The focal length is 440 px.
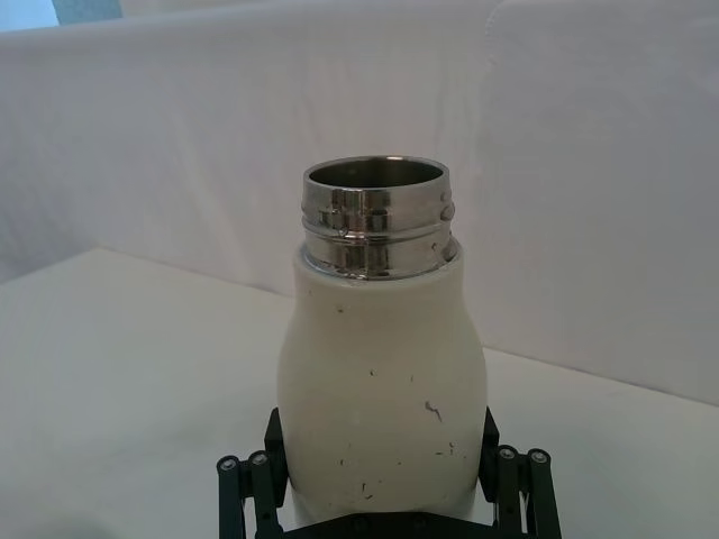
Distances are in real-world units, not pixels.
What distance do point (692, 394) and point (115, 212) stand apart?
69.6cm

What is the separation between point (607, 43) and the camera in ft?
0.903

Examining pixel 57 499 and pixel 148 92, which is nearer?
pixel 57 499

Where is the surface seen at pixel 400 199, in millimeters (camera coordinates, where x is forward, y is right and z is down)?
(109, 9, -19)

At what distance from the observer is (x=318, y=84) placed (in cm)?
38.5

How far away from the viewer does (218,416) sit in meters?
0.357

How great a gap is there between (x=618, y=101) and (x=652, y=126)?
0.026 metres

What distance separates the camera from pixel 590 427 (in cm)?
32.5

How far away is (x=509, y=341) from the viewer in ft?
1.328

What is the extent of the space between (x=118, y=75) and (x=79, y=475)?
16.65 inches

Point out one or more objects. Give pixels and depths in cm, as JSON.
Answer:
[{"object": "thermos", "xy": [381, 370], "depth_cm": 11.8}]

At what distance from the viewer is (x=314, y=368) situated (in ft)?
0.411

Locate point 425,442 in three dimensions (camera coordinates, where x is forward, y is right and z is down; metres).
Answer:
(0.125, 0.018, 0.047)

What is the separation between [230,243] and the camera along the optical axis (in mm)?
533

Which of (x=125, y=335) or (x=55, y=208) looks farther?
(x=55, y=208)

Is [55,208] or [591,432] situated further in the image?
[55,208]

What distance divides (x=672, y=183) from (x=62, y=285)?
688mm

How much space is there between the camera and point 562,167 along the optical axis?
319 millimetres
